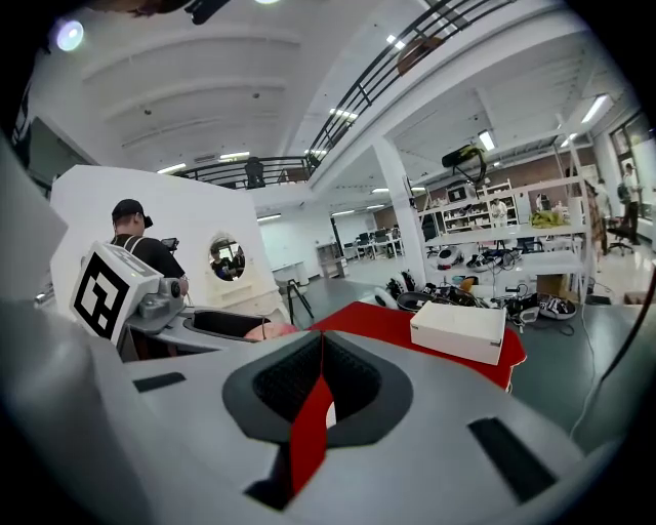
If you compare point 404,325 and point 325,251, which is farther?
point 325,251

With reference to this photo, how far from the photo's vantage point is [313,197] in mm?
3935

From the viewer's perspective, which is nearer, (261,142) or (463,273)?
(463,273)

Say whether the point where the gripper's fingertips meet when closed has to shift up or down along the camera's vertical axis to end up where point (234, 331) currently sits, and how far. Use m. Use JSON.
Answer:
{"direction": "down", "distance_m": 0.037}

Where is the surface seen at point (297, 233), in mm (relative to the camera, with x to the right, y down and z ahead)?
(-960, -834, 5002)

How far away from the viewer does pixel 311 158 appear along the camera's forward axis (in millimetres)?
3910

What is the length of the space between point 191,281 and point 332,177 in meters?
3.064

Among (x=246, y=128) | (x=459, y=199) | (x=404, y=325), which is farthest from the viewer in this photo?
(x=246, y=128)

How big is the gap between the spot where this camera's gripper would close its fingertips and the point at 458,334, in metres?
0.382

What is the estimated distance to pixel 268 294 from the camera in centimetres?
162.6

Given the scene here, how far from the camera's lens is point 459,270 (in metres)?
1.608

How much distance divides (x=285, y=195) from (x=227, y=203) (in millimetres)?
1994

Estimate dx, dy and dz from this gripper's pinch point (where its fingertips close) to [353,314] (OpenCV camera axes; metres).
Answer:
(0.132, 0.214, 0.606)

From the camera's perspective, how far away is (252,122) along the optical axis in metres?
3.935

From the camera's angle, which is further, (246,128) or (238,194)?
(246,128)

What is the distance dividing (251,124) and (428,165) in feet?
19.294

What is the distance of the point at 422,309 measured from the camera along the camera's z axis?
432mm

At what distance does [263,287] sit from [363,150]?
2.567m

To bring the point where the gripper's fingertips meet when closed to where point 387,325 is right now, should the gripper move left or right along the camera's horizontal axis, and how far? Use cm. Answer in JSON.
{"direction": "right", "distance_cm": 23.9}

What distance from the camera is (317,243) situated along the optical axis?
5.244 m

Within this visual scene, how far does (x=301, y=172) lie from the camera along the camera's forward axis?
419.7 cm

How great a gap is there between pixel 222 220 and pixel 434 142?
416.7 centimetres

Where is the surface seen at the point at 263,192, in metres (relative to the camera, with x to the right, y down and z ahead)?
(-1.484, -1.565, 3.346)

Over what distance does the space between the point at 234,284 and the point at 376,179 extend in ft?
14.963

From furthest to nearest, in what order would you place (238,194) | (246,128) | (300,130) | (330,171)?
(300,130) > (246,128) > (330,171) > (238,194)

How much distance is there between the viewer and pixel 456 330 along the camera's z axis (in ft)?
0.952

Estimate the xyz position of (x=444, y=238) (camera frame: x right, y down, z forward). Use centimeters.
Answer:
(165.5, -28.5, 187.6)
